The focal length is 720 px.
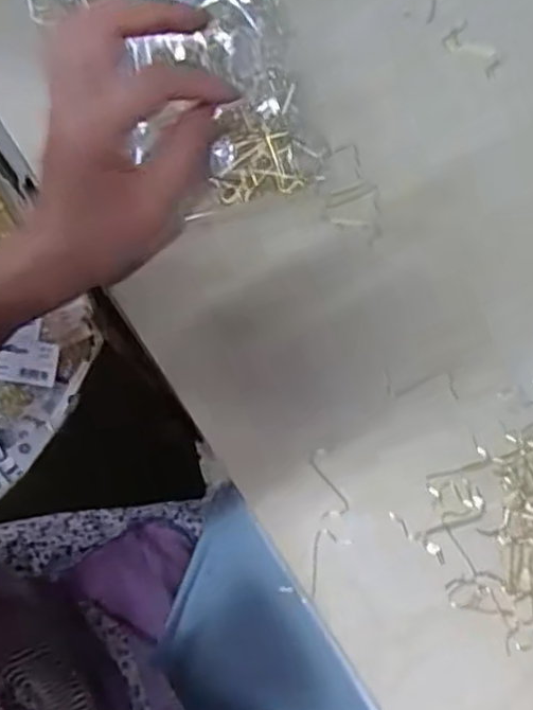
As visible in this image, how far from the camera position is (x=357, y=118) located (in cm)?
44.7

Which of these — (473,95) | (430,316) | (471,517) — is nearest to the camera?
(471,517)

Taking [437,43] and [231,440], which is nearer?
[231,440]

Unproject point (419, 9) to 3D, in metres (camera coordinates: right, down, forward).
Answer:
(0.097, -0.211, 0.474)

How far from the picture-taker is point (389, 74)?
45.8 centimetres

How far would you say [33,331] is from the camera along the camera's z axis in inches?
33.68

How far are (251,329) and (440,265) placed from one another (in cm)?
11.0

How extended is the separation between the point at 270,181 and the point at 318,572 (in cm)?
22.2

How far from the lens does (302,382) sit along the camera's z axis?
383mm

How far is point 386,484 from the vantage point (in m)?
0.357

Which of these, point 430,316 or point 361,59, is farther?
point 361,59

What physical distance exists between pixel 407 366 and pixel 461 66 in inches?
7.92

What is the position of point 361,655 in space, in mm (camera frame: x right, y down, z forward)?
(47, 147, 331)

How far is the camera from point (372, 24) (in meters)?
0.473

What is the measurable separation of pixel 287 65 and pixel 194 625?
0.332m

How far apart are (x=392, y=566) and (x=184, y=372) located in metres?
0.149

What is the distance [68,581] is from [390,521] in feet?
0.912

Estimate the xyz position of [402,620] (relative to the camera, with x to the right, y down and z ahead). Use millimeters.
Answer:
(67, 131, 334)

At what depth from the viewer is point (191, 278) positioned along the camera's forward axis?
1.337 ft

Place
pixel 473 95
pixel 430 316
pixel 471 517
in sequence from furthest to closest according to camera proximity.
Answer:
pixel 473 95 → pixel 430 316 → pixel 471 517

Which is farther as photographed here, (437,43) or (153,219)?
(437,43)

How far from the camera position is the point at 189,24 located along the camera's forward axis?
0.362m

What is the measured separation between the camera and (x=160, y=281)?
0.406 m
